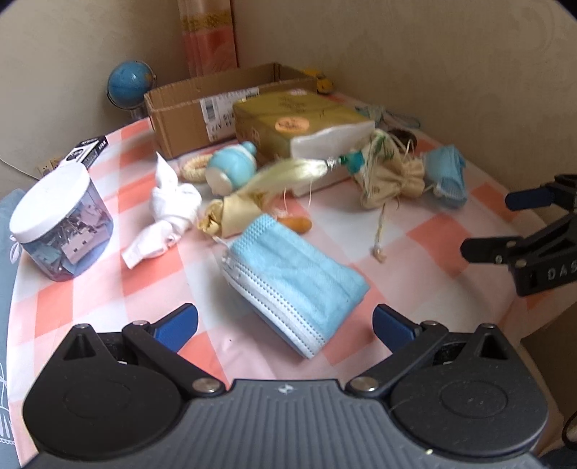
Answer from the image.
To crop this photo so the white lid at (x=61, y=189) is cut out but the blue face mask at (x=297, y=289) stays in, which side should be trimmed: right or left?
left
In the camera's image, would moving the blue face mask straight to the right head it toward the white lid?
no
In pixel coordinates with the origin at the top-left and y increasing downward, which has the larger y value: the white lid or the blue face mask?
the blue face mask
